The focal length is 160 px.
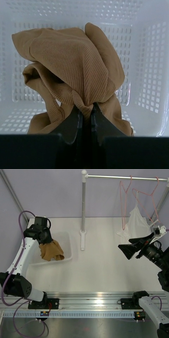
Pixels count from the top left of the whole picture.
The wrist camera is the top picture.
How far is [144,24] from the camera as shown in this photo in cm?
31.8

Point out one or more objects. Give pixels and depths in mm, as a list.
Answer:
- basket (157, 10): 273 mm

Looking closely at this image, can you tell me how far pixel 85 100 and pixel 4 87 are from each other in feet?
0.938

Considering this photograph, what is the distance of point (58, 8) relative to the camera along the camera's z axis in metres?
0.318

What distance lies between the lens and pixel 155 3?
26.8 centimetres

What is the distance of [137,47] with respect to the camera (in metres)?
0.350

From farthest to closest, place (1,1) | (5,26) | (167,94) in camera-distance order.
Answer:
(5,26)
(1,1)
(167,94)

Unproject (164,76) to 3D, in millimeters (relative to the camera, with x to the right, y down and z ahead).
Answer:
(136, -14, 272)

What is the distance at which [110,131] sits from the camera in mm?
78

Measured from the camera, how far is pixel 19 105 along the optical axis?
14.43 inches

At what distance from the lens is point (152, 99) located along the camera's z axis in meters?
0.302

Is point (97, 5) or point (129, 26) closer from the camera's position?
point (97, 5)

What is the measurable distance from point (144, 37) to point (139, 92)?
0.114m

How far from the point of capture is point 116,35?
35.4 cm

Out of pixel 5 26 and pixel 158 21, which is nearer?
pixel 158 21

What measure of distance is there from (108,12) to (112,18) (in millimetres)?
18

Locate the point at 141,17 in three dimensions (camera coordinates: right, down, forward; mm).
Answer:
(114, -133, 316)
